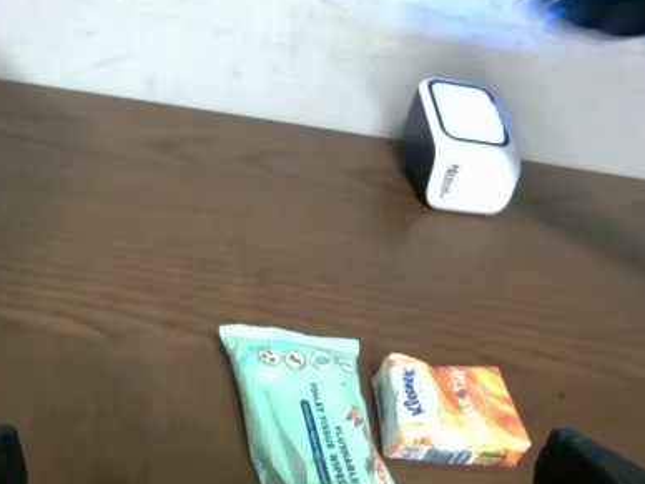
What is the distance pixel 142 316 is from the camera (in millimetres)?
322

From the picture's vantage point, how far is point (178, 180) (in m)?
0.456

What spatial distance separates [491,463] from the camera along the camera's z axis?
0.956 ft

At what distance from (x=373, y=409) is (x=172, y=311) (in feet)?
0.446

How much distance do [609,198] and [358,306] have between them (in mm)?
409

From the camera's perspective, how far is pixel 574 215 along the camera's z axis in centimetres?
58.3

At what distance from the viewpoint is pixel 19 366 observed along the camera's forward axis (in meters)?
0.271

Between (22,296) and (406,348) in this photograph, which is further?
(406,348)

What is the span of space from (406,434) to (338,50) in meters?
0.426

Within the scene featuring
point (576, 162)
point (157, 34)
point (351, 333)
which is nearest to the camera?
point (351, 333)

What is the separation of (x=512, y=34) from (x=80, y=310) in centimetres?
51.3

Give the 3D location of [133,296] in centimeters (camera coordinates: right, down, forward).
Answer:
(-12.0, 3.5, 33.3)

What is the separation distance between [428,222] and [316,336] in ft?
0.648

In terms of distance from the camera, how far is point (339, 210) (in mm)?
478

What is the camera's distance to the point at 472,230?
19.93 inches

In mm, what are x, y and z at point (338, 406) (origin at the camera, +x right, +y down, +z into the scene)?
(8, 83, 270)

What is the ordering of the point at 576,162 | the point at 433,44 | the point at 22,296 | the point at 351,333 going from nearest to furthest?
the point at 22,296
the point at 351,333
the point at 433,44
the point at 576,162

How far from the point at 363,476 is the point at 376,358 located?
0.109m

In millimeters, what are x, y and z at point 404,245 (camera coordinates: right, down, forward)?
(67, 3, 458)

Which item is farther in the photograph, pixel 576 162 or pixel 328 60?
pixel 576 162

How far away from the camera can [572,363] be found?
1.272 ft

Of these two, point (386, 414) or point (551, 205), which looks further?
point (551, 205)

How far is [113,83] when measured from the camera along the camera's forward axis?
56.2 centimetres
